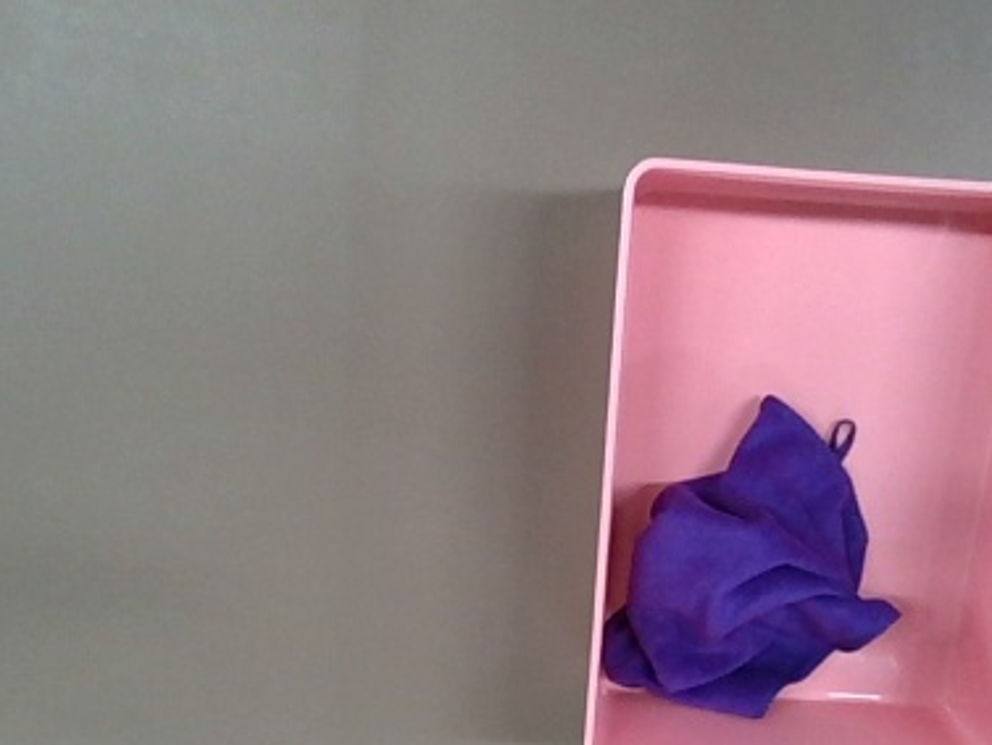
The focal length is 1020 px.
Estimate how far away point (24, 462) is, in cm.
59.8
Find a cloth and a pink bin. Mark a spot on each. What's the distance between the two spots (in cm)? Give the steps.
Cloth: at (753, 551), depth ≈ 55.2 cm
Pink bin: at (945, 314), depth ≈ 57.5 cm
Gap across the image ≈ 17.5 cm
Depth gap = 57.5 - 55.2 = 2.3 cm
Total distance = √(gap across the image² + depth gap²) = √(17.5² + 2.3²) = 17.7 cm
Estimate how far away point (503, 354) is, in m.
0.580
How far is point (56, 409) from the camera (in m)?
0.589
